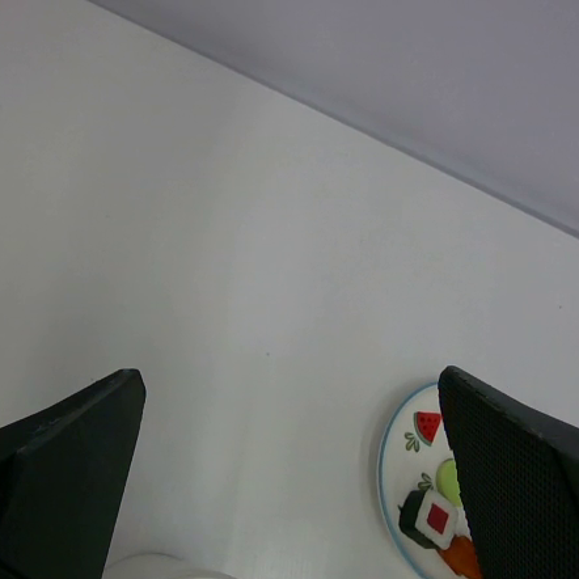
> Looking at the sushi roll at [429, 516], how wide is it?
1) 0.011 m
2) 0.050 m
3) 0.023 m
2
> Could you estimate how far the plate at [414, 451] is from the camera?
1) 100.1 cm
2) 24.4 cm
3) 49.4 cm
3
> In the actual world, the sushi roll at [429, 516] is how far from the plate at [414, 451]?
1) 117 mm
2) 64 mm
2
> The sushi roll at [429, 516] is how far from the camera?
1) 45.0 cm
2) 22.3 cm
1
